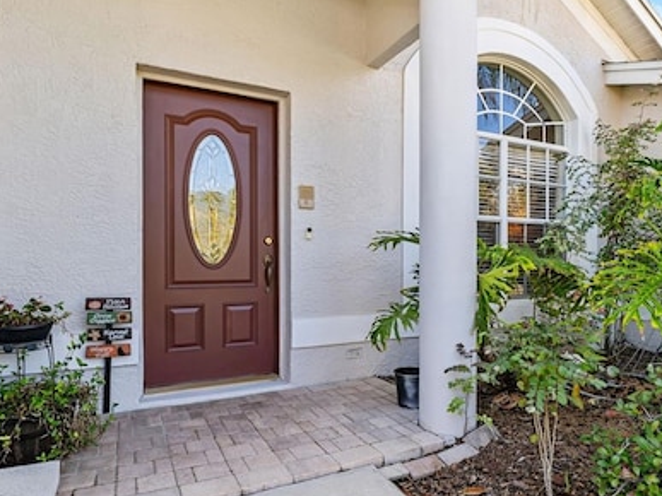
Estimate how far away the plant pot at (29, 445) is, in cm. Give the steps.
Edge pixels: (29, 419), (29, 463)
Actual size ≈ 21.7 cm
Size in pixels = 463 - 419 = 44 px
Focal length ≈ 450 px
Distance = focal length × actual size / size in pixels = 450 × 21.7 / 44 = 221.9 cm
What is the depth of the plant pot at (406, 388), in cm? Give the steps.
Edge pixels: (406, 366), (406, 408)
Actual size ≈ 29.3 cm
Size in pixels = 408 - 366 = 42 px
Distance = focal length × actual size / size in pixels = 450 × 29.3 / 42 = 313.9 cm
